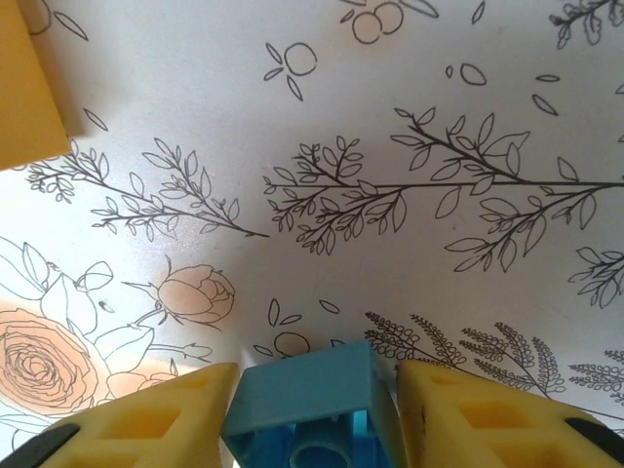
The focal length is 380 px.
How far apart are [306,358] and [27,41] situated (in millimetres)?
84

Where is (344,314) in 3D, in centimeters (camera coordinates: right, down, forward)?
(0.7, 1.9, 8.9)

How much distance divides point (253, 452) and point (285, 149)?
0.065 metres

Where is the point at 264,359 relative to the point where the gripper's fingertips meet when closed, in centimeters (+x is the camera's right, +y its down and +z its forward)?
(-1.4, -0.4, 0.3)

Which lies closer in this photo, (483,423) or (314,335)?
(483,423)

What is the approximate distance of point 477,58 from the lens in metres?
0.066

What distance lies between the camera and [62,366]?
0.346 feet

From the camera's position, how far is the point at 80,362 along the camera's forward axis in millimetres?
104

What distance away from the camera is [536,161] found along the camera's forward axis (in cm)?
7.1

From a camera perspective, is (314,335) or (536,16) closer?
(536,16)

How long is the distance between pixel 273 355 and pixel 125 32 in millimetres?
77

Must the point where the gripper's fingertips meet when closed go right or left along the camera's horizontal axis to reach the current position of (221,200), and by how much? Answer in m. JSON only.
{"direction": "left", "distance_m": 0.021}

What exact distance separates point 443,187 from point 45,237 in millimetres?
91

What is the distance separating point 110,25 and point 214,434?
3.10 inches

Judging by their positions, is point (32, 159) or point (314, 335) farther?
point (314, 335)

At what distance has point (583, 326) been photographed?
8.3 cm

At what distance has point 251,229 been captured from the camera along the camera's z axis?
83 mm

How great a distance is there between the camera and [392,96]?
70 millimetres

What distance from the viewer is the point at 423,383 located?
76 millimetres

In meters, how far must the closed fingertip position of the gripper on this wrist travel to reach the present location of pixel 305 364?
0.009

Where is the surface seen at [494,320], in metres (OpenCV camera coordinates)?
(0.040, 0.019, 0.085)

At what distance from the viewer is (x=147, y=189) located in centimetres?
8.2

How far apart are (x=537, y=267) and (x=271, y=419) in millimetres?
63

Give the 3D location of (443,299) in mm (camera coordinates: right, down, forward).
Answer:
(28, 15, 84)

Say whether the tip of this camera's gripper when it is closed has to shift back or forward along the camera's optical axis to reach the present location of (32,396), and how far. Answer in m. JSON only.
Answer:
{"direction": "forward", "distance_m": 0.018}
